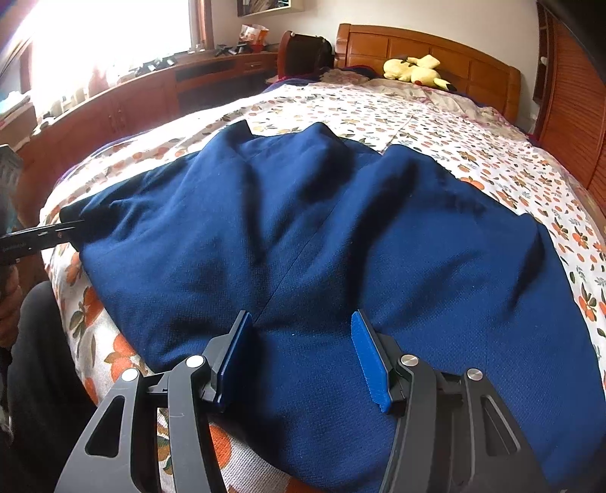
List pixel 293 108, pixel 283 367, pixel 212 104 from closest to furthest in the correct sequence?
pixel 283 367 → pixel 293 108 → pixel 212 104

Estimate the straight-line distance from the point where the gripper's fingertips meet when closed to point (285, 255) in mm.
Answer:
43

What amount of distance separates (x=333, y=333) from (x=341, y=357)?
14mm

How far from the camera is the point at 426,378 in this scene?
0.200 ft

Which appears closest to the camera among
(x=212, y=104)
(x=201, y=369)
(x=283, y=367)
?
(x=201, y=369)

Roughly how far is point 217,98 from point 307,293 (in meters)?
1.616

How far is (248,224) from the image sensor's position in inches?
6.31

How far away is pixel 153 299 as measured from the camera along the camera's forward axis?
113 mm

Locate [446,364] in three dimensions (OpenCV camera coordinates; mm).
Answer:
(71, 53, 90)

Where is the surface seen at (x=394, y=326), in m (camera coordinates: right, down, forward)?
(0.049, 0.037, 0.114)

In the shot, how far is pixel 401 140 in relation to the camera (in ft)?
1.285

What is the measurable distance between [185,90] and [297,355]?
59.37 inches

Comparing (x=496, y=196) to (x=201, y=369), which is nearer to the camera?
(x=201, y=369)

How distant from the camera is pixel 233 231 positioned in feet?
0.505

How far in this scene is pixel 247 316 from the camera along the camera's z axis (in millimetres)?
107

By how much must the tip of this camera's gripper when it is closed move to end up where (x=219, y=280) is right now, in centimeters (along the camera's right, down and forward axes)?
(-5.0, -2.3, 0.1)

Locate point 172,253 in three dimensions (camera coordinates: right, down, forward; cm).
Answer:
(-8.9, -0.3, 14.0)

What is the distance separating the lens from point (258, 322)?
0.384 ft

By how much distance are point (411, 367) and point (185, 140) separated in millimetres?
515

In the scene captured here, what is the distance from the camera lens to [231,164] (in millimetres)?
219

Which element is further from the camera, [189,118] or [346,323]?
[189,118]

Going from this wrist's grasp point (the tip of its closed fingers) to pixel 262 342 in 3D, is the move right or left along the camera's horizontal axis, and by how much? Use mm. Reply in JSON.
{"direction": "left", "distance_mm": 22}

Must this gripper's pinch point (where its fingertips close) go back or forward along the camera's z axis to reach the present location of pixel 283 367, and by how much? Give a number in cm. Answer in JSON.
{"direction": "back", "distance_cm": 2.8}

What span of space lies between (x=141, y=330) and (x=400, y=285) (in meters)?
0.153

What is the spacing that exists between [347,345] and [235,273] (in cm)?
7.5

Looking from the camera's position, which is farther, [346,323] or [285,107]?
[285,107]

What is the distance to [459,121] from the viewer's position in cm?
62.7
